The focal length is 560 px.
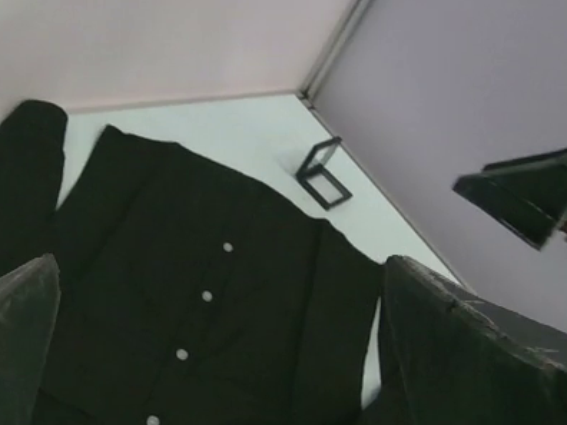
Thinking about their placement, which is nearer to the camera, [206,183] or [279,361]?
[279,361]

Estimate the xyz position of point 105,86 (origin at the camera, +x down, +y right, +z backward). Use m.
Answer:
(-0.187, -0.265, -0.802)

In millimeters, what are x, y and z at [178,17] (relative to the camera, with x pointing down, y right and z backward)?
(-281, -152, -788)

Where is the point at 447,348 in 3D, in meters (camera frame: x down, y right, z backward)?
(0.026, 0.031, -0.110)

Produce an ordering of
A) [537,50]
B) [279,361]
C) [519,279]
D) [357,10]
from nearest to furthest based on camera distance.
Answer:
[279,361] → [537,50] → [519,279] → [357,10]

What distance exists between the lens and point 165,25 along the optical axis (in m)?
0.78

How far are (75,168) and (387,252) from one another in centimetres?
48.4

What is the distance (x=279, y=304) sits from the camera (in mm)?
712

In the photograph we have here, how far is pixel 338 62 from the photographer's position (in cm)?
108.9

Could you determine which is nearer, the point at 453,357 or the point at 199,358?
the point at 453,357

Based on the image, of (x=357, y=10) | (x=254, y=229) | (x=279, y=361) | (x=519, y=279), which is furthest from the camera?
(x=357, y=10)

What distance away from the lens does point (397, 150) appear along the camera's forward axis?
1037mm

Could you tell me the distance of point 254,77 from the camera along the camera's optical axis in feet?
3.33

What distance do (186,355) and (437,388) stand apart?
520mm

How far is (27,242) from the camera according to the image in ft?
1.95

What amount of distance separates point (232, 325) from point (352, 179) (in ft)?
1.36

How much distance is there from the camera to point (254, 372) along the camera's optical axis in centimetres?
63.1

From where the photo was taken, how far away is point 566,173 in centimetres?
40.2

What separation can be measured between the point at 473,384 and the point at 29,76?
73.9 centimetres

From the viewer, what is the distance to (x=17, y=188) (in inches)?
24.60

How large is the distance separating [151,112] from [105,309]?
14.73 inches

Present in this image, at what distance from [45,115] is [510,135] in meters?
0.69

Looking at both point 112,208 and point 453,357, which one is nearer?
point 453,357
